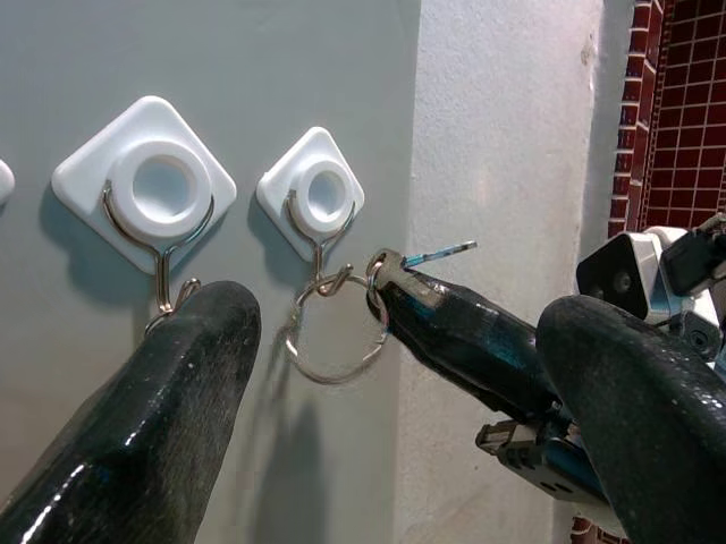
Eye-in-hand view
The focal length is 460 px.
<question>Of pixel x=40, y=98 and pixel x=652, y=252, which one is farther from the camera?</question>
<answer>pixel x=652, y=252</answer>
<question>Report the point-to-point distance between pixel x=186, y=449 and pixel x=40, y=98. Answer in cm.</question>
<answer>10.4 centimeters</answer>
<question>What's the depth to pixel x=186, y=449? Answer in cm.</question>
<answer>6.5 centimeters</answer>
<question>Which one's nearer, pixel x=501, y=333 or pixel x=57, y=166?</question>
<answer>pixel x=57, y=166</answer>
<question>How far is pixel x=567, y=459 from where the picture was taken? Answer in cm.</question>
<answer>15.6 centimeters</answer>
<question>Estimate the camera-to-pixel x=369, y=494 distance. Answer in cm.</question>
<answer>24.9 centimeters</answer>
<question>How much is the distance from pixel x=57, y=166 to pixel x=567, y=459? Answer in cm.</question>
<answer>17.9 centimeters</answer>
